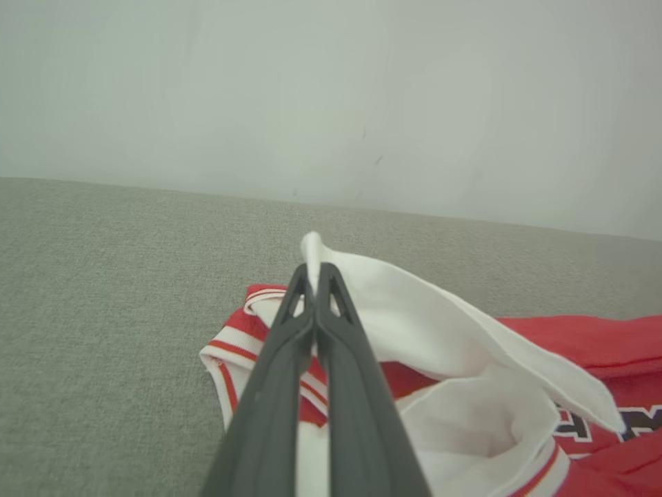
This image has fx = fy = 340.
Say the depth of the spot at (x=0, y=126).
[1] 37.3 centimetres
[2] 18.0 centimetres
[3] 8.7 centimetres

[1]

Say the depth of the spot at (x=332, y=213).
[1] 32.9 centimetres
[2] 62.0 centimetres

[1]

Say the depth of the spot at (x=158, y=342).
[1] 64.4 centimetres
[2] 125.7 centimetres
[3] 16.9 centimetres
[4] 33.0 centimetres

[3]

